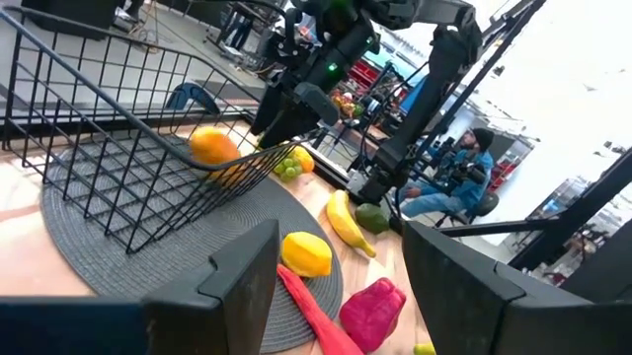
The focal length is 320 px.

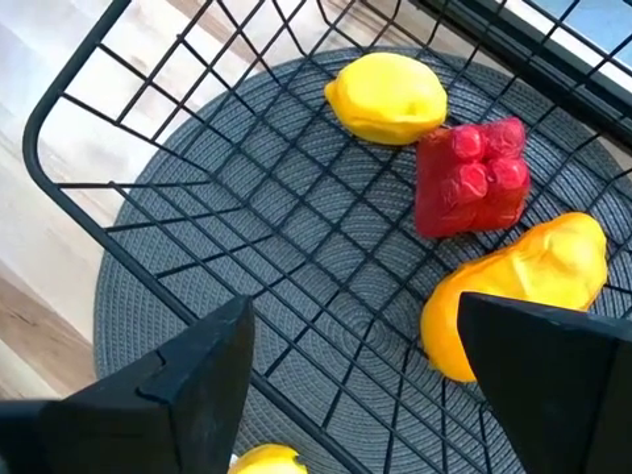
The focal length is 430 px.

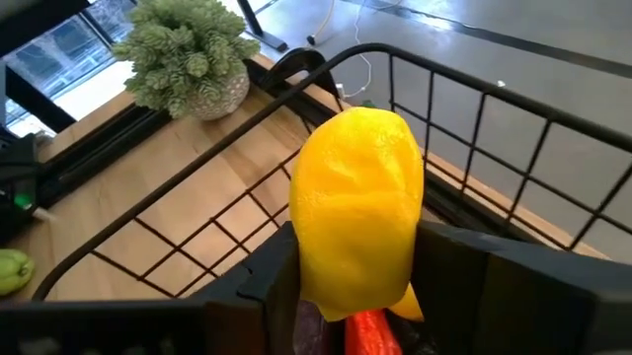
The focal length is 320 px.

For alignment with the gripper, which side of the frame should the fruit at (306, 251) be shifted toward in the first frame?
right
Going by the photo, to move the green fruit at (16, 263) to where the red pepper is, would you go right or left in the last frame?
right
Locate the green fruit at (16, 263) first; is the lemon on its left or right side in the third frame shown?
right
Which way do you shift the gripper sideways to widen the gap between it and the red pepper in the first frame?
left
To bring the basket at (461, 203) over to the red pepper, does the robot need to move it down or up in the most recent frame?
down
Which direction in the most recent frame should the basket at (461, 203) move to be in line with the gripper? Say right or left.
left
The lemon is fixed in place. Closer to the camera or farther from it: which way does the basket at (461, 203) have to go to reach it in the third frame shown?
closer
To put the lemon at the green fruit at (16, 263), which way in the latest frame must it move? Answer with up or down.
down
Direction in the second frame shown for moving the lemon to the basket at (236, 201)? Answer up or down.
down
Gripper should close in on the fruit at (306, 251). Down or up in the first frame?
down
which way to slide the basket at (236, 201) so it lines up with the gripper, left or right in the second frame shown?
right
